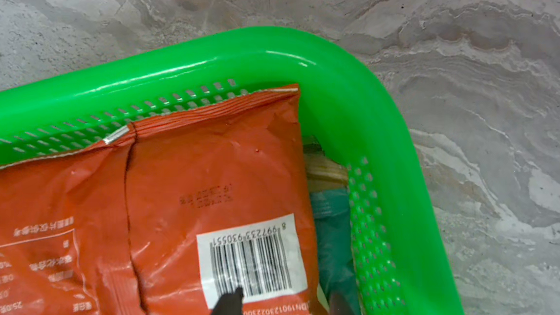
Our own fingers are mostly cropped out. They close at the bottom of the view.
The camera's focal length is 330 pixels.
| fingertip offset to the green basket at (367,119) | Right 4 cm, up 2 cm, forward 7 cm |
